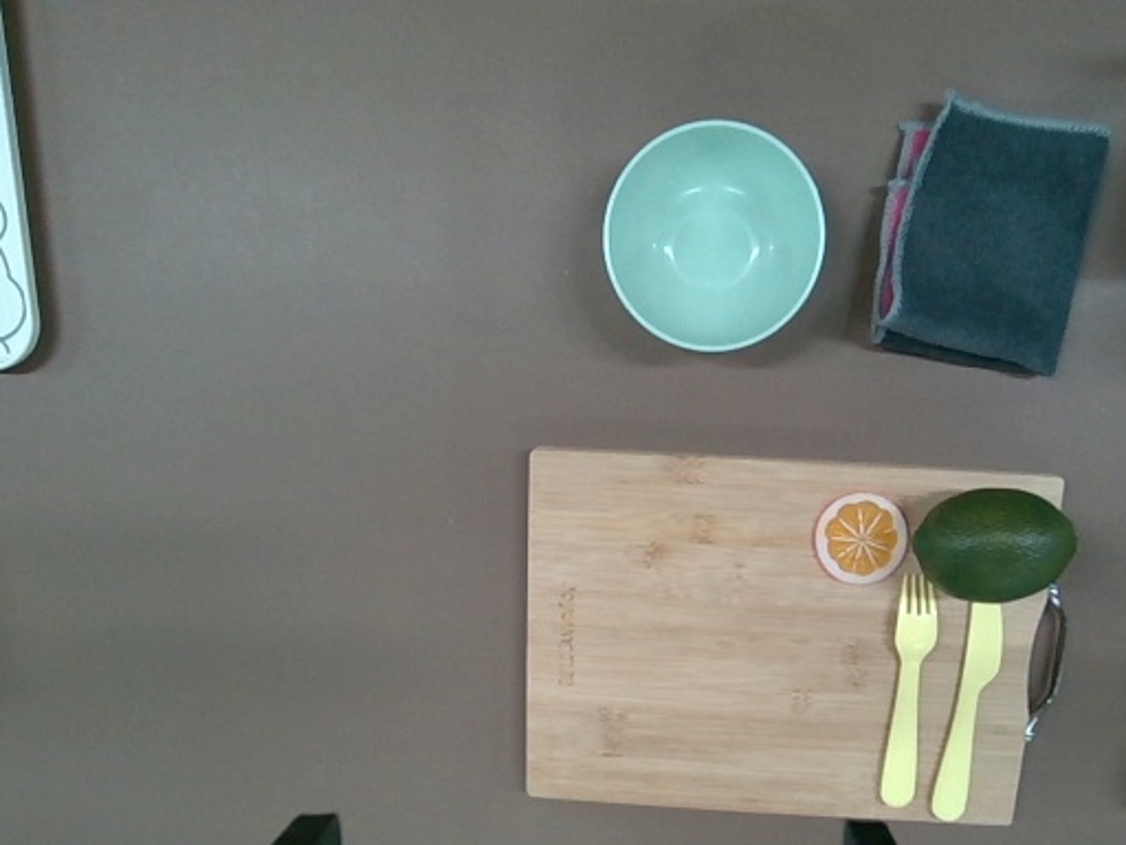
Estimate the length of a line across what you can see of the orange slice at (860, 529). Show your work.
Physical size: about 5.7 cm
Edge pixels: (860, 494), (860, 584)
Size in the image = 584 - 494 = 90 px
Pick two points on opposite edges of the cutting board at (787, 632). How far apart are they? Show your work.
Physical size: about 24.0 cm
Edge pixels: (777, 813), (797, 460)
Size in the image = sqrt((797 - 777)^2 + (813 - 460)^2) = 354 px
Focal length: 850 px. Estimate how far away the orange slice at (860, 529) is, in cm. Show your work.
Depth = focal length * physical size / size in the image = 850 * 5.7 / 90 = 53.8 cm
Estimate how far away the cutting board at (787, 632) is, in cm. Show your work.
Depth = focal length * physical size / size in the image = 850 * 24.0 / 354 = 57.6 cm
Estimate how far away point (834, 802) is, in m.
0.571
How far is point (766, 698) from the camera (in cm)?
55.6
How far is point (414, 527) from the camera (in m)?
0.556
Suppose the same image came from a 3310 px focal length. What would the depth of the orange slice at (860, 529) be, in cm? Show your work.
Depth = focal length * physical size / size in the image = 3310 * 5.7 / 90 = 209.6 cm
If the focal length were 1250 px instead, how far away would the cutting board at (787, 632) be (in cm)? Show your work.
Depth = focal length * physical size / size in the image = 1250 * 24.0 / 354 = 84.7 cm
